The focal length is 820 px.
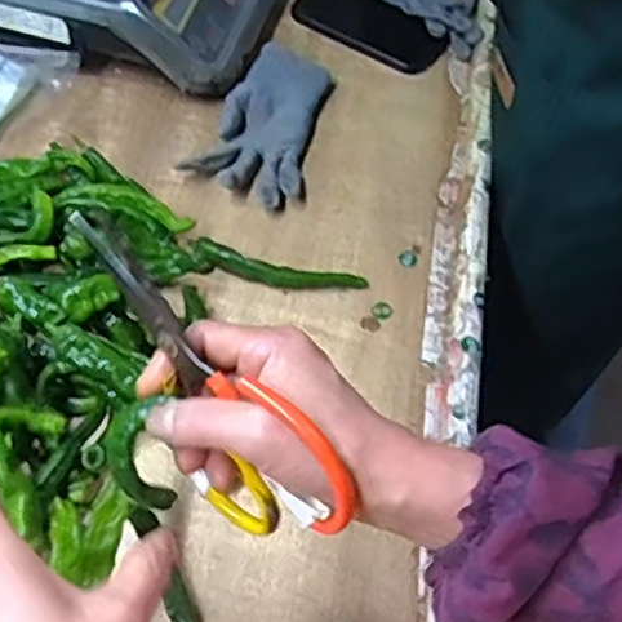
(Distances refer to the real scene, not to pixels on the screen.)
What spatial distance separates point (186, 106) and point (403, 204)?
0.239m

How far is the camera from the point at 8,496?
0.517 m

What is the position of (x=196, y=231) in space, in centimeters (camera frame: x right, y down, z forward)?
(-10.1, -7.0, 72.9)

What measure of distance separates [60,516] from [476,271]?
15.10 inches

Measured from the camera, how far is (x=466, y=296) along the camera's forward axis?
681 millimetres

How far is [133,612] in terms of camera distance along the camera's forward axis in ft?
1.040

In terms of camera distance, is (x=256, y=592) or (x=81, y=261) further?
(x=81, y=261)

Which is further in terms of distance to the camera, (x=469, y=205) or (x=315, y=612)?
(x=469, y=205)

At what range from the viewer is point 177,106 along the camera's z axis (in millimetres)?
819

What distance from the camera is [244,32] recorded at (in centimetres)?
84.8

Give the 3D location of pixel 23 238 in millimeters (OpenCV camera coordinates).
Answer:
(-231, -59, 654)

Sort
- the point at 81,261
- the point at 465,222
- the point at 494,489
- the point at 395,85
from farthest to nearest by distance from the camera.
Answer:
the point at 395,85 → the point at 465,222 → the point at 81,261 → the point at 494,489

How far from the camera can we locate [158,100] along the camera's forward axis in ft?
2.696

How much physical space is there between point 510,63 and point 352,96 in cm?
18.3

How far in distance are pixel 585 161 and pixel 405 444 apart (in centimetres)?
44.9

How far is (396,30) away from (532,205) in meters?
0.261

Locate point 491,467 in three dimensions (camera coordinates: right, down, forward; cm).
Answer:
(7.8, 6.8, 35.4)

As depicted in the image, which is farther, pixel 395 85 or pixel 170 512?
pixel 395 85

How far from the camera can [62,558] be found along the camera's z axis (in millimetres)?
533

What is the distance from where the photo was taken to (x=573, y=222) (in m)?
0.775

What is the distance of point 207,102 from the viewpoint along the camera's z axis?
81.9 cm

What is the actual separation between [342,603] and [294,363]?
0.257m

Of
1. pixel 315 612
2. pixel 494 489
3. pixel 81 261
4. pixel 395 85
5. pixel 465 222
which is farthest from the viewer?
pixel 395 85
